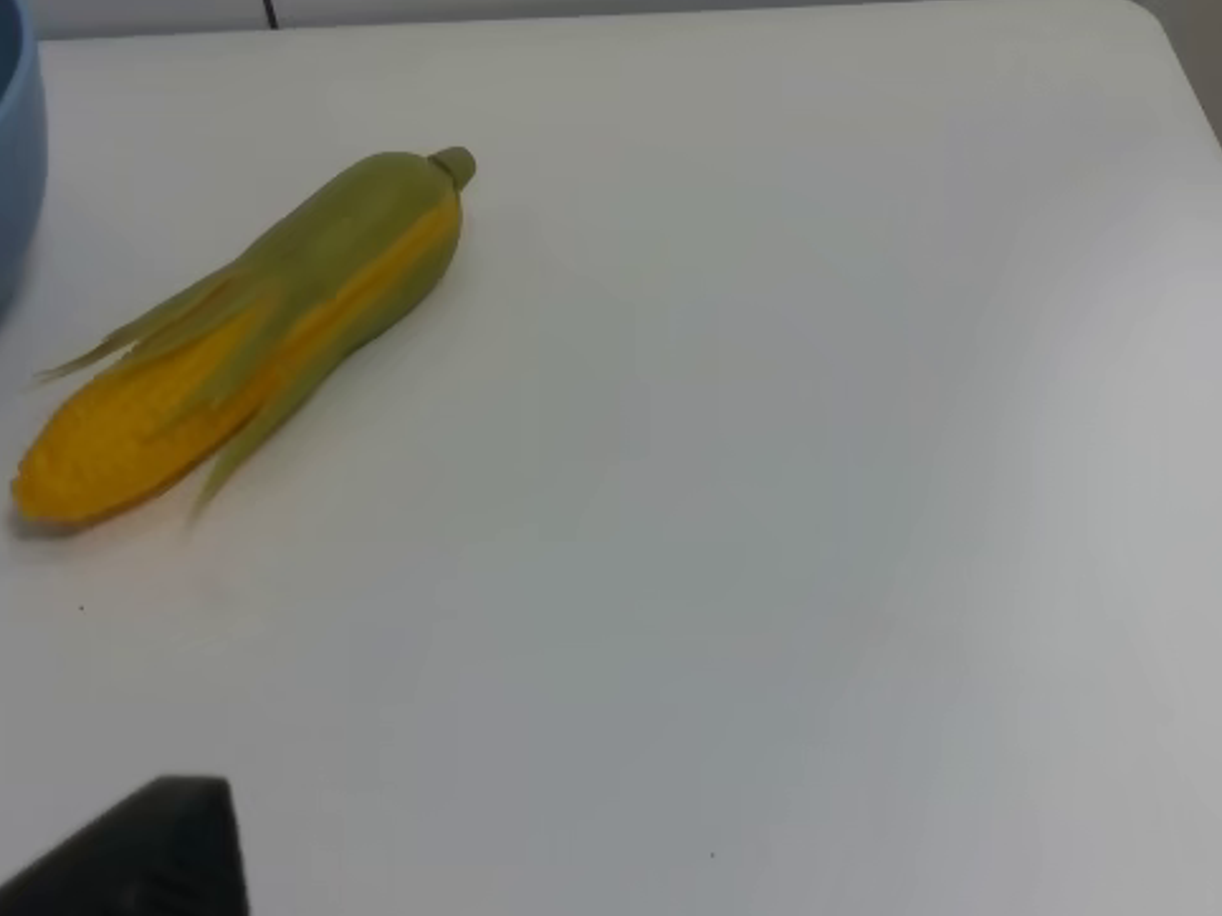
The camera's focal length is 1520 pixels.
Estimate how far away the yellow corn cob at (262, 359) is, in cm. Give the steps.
Real span ≈ 4.8 cm
Edge pixels: (208, 280), (295, 408)
Span in pixels = √((295 − 208)² + (408 − 280)²) = 155 px
Distance from the camera = focal length × real span ÷ span in pixels = 1520 × 4.8 ÷ 155 = 47.1 cm
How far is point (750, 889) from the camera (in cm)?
40.8
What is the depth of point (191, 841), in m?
0.106
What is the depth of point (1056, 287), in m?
0.572
